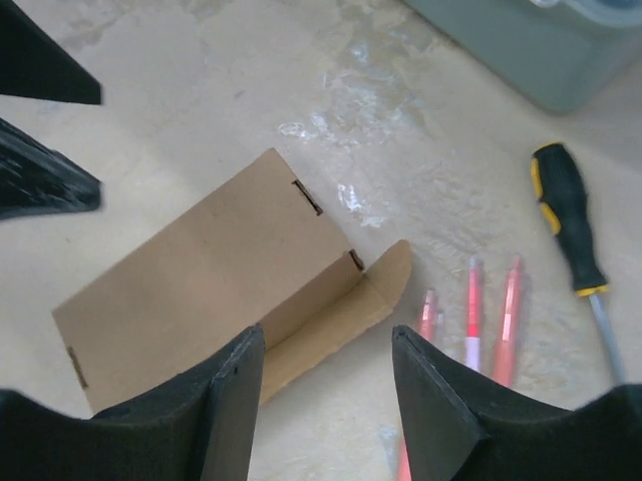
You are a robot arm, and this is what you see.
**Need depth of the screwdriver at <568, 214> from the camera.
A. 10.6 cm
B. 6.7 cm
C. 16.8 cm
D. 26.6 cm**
D

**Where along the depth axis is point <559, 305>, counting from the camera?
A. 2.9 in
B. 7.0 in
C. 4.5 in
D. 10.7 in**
D

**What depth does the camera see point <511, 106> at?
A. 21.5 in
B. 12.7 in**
B

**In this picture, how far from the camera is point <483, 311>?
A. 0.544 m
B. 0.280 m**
B

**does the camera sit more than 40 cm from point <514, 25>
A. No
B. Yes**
A

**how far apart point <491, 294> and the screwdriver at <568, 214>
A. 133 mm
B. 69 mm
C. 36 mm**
B

